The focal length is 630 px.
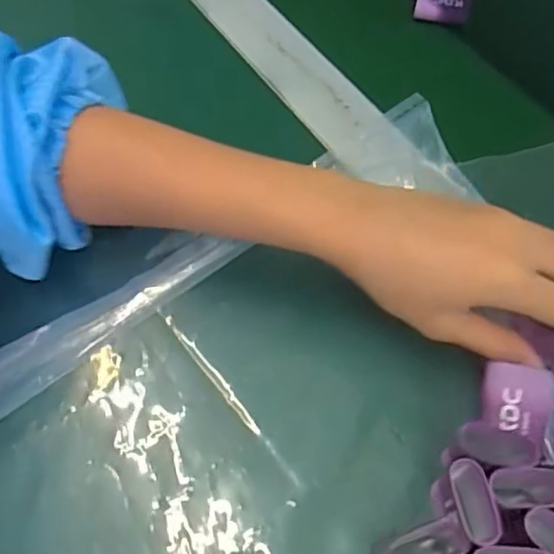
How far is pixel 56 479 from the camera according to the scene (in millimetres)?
315

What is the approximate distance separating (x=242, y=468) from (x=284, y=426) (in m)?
0.031

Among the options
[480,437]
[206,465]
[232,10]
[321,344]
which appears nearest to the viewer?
[480,437]

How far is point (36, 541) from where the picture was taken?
30.2 cm

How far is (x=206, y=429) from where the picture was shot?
0.329 m

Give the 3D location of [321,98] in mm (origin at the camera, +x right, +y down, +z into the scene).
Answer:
(33, -129, 446)

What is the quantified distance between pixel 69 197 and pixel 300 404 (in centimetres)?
16.3

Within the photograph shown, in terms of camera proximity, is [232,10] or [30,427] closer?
[30,427]

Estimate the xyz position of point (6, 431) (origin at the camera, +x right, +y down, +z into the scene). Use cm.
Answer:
(-13.6, 7.7, 32.4)

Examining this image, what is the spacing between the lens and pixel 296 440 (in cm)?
32.8

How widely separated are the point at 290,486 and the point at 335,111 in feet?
0.836

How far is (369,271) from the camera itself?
0.303 meters

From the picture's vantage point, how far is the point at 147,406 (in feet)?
1.091

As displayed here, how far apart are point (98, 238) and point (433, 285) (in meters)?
0.197

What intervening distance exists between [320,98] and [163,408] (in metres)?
0.245

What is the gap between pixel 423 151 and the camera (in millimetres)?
385

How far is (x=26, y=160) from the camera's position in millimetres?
293

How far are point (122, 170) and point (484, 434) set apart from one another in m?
0.212

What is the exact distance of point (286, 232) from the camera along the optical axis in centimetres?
30.8

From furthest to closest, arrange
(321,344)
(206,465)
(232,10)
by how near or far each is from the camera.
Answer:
1. (232,10)
2. (321,344)
3. (206,465)

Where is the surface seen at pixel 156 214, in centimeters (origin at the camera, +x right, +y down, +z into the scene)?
(-6.3, -3.3, 32.8)

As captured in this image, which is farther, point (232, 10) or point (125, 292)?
point (232, 10)
